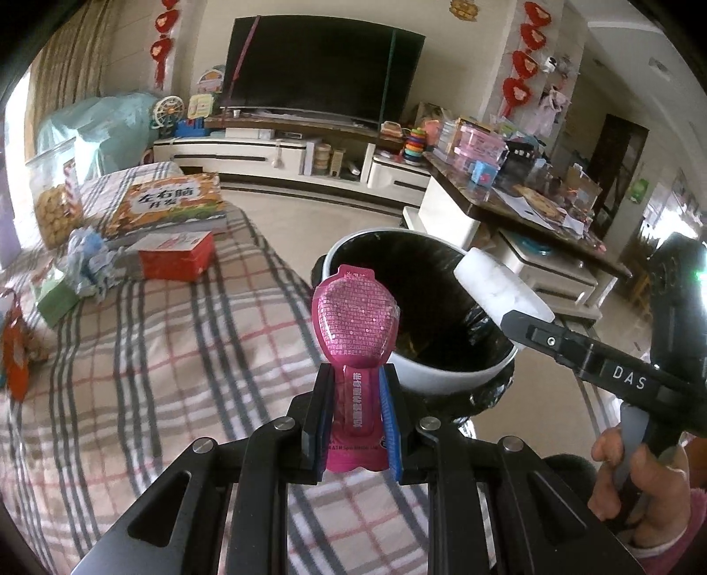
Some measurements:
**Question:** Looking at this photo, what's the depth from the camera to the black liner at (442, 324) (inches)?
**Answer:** It's roughly 13.6 inches from the lens.

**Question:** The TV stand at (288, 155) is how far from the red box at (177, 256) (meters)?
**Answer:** It comes to 1.457 meters.

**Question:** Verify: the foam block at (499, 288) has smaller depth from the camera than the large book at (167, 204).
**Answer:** yes

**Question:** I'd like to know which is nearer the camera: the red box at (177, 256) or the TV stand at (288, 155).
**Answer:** Looks like the red box.

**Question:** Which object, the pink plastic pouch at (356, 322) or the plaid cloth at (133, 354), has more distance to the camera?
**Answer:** The more distant is the plaid cloth.

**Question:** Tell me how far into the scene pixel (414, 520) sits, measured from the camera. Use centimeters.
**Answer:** Estimated at 12.1 centimeters.

